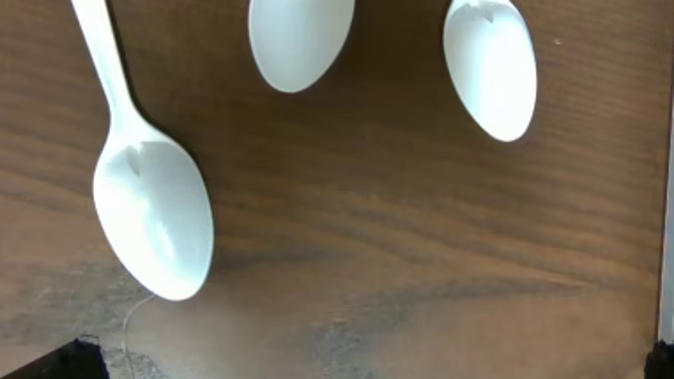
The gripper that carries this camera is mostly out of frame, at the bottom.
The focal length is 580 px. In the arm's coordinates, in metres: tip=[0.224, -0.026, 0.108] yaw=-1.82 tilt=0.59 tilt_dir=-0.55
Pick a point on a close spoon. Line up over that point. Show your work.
Close spoon: at (151, 197)
Where the gripper would land: (303, 294)
Offset right in the picture ≈ -0.054 m
Offset up in the picture ≈ 0.035 m
Picture right, in the arm's axes = (cos(yaw), sin(yaw)) = (cos(-1.82), sin(-1.82)) = (-0.247, -0.969)
Picture up, in the arm's axes = (-sin(yaw), cos(yaw)) = (0.969, -0.247)
Move = offset right × picture right + offset up × picture up = -0.054 × (-0.247, -0.969) + 0.035 × (0.969, -0.247) = (0.047, 0.044) m
Goal = tip + move = (0.224, -0.026) + (0.047, 0.044) = (0.271, 0.018) m
Distance to move = √(0.047² + 0.044²) = 0.064 m
Lined up before moving (within 0.02 m)? 0.064 ≥ 0.02, so no
